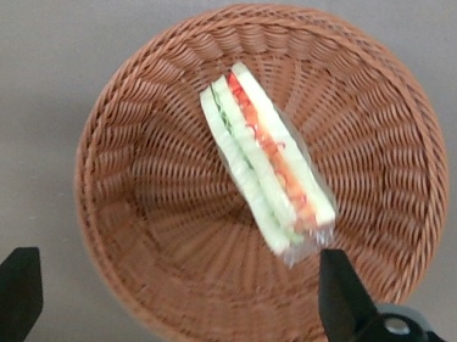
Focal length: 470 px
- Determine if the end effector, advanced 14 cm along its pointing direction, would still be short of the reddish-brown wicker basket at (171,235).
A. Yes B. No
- A
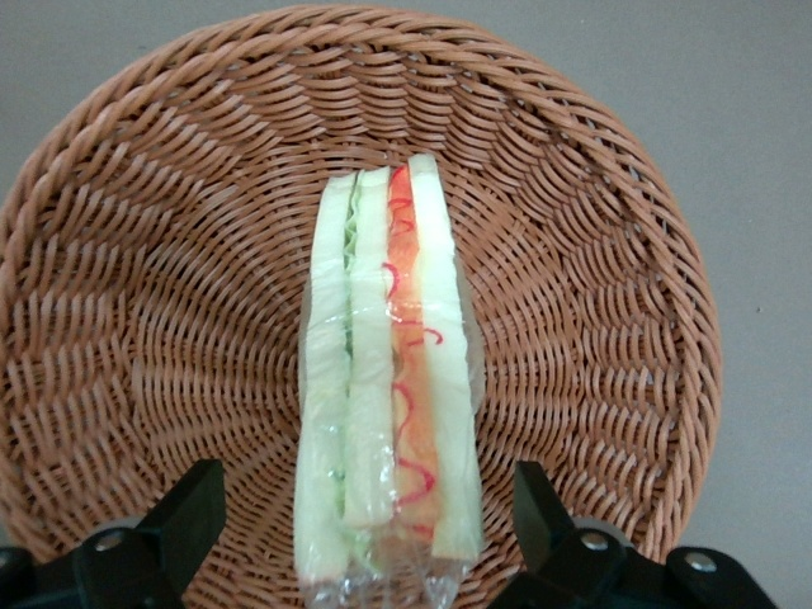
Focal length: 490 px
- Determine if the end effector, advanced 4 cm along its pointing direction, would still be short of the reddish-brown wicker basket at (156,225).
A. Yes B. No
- A
